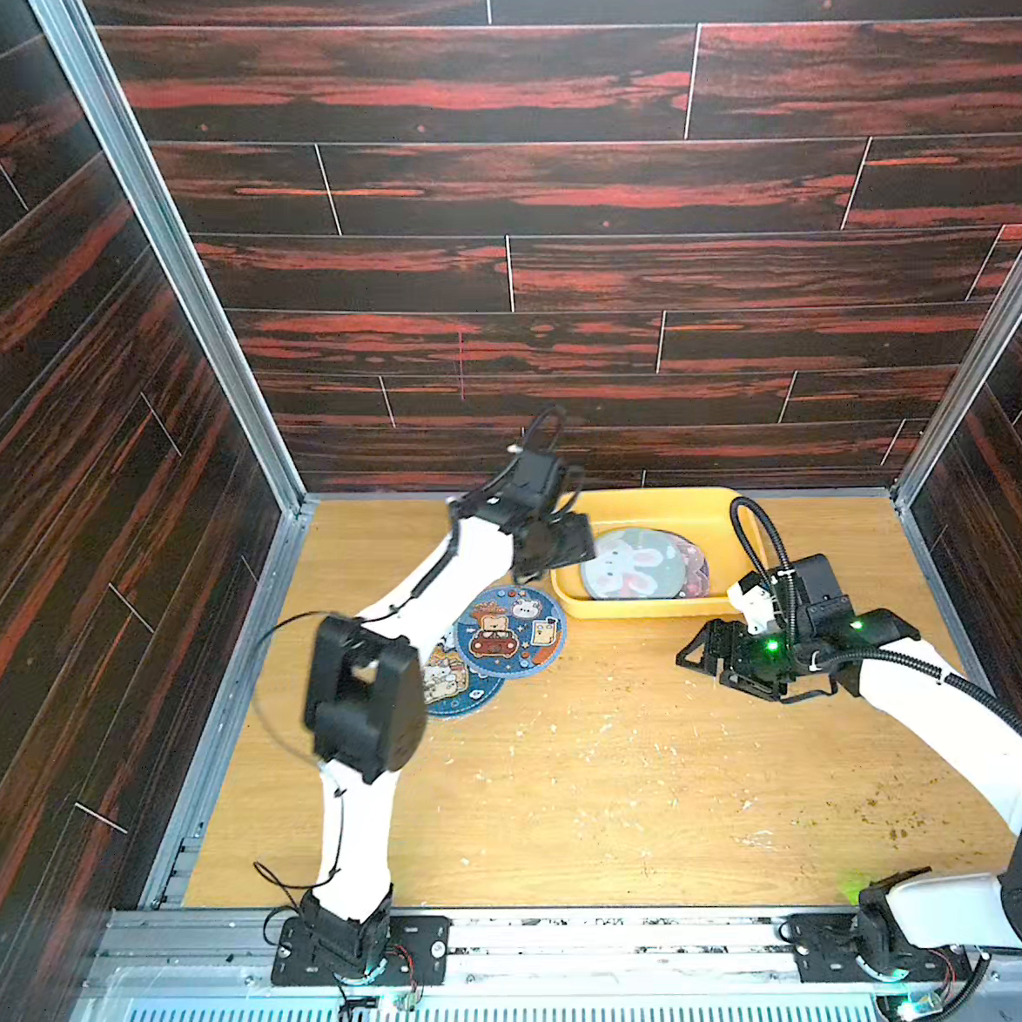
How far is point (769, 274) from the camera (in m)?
0.903
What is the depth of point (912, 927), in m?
0.624
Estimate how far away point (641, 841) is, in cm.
83.0
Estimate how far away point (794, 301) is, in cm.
94.3
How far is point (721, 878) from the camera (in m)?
0.804
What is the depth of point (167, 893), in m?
0.816
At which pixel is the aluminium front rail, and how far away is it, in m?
(137, 967), 0.740 m
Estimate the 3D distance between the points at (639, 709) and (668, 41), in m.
0.830
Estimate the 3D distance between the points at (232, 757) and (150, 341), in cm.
57.9
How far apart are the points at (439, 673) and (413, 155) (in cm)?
70.2
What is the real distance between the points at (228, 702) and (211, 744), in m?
0.068
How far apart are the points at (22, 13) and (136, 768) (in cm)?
85.3
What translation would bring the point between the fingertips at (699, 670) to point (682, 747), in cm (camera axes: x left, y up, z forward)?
1.0, -12.1, 6.6
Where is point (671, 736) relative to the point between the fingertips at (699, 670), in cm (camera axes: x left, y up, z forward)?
2.3, -11.0, 8.7
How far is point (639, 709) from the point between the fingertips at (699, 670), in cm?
14.9
